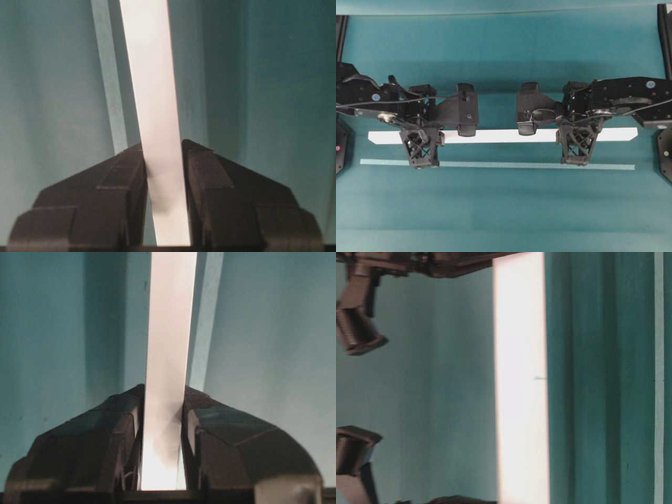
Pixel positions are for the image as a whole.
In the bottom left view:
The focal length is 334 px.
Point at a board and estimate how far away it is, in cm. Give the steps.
Position in the image: (171, 321)
Edges: (146, 370), (186, 371)
Size in pixels = sqrt((186 - 146)^2 + (371 - 370)^2) = 40 px
Actual size: about 1.5 cm
Depth = focal length * actual size / size in pixels = 334 * 1.5 / 40 = 12.5 cm
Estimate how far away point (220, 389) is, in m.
0.279
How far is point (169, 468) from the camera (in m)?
0.135
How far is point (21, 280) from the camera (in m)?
0.247
